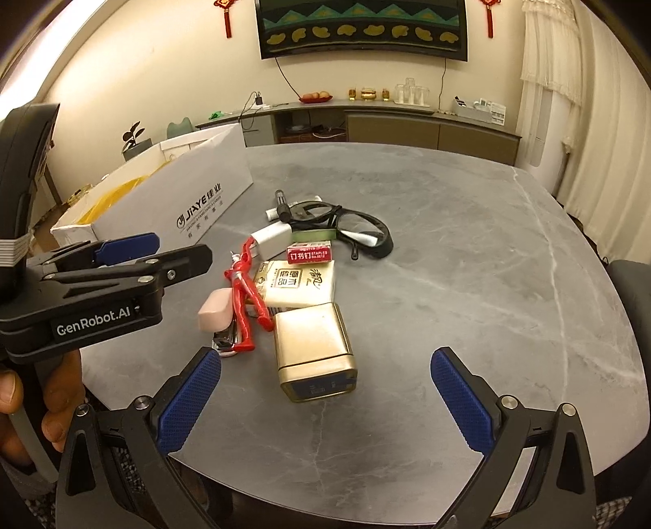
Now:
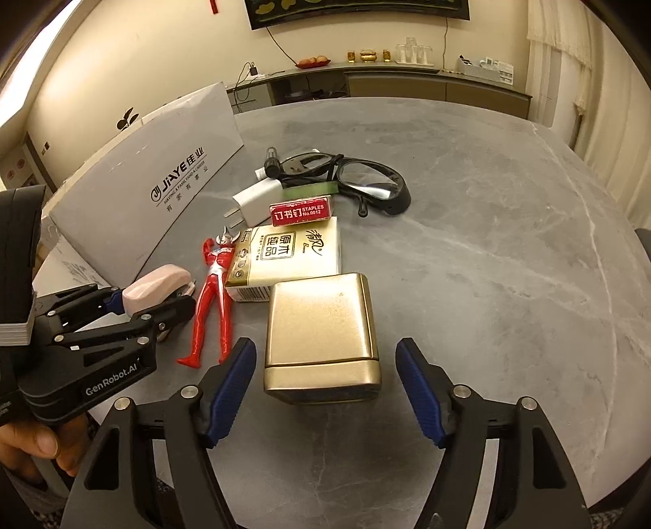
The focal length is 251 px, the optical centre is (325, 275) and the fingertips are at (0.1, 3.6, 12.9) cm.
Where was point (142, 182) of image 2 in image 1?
[168, 210]
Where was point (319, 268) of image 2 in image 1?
[317, 299]
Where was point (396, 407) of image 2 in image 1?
[374, 398]
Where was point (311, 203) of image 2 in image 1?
[318, 249]
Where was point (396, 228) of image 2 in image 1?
[380, 269]
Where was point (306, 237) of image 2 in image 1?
[310, 274]
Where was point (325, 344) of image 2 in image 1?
[317, 349]
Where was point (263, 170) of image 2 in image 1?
[273, 212]
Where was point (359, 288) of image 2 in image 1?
[335, 313]
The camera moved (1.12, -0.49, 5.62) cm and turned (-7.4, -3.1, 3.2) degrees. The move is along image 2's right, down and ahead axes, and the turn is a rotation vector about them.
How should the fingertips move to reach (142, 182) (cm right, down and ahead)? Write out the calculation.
In image 1: (168, 210)
Lens distortion: too large to triangulate
Depth ≈ 19.5 cm
Right of the camera ≈ -18.9 cm
Down from the camera ≈ -9.7 cm
From the fingertips = (right, down, depth) - fingertips = (-18.9, -9.7, 19.5) - (0.1, 3.6, 12.9) = (-19.0, -13.3, 6.6) cm
Between the fingers? no
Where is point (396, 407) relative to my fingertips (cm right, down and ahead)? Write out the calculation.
In image 1: (374, 398)
Lens distortion: significant, but it mostly cancels in the depth
With the camera's turn undone = (374, 398) rotated by (7.4, 3.1, -3.2) degrees = (391, 358)
Parallax in y = 358 - 407 = -49 px
Pixels from centre = 358 - 275 = 83 px
Depth = (focal length · move down - pixels from centre · move ahead) / parallax = (251 · (-0.49) - 83 · 5.62) / (-49) = (-122.99 - 466.46) / (-49) = -589.45 / (-49) = 12.0 cm
Right of the camera ≈ 3.9 cm
Down from the camera ≈ 7.2 cm
From the fingertips = (right, down, depth) - fingertips = (3.9, 7.2, 12.0) - (0.1, 3.6, 12.9) = (3.8, 3.6, -0.9) cm
Between the fingers? no
